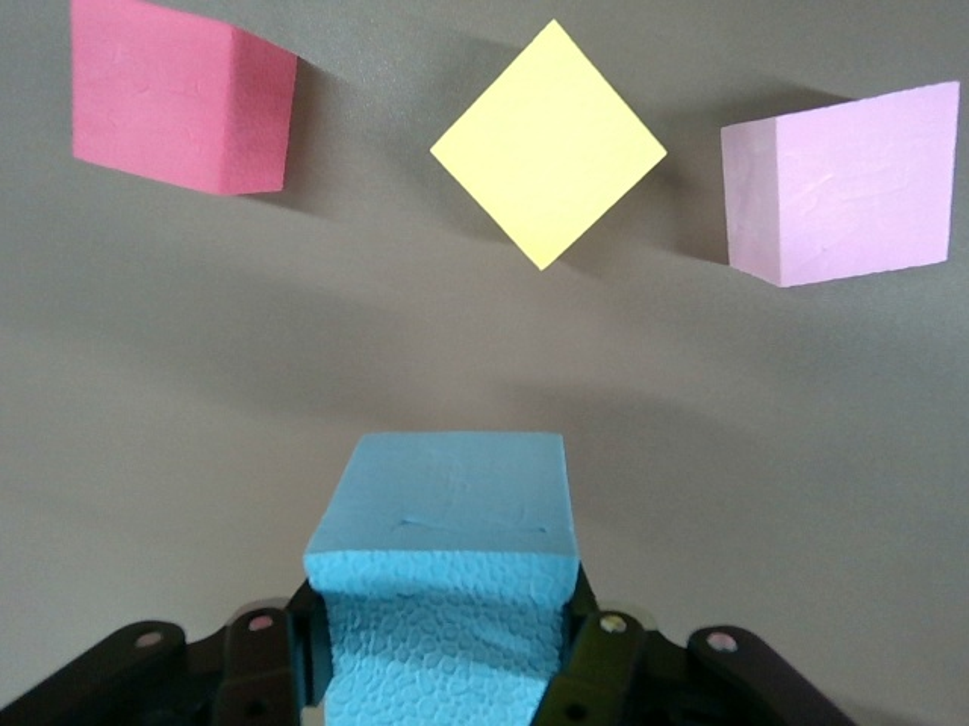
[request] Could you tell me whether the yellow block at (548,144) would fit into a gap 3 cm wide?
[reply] no
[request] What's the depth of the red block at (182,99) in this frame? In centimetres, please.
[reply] 21.4
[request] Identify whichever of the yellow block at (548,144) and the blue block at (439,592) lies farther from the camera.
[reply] yellow block
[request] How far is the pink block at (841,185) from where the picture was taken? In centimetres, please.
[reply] 20.9
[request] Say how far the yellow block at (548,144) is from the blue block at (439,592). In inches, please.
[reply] 6.1
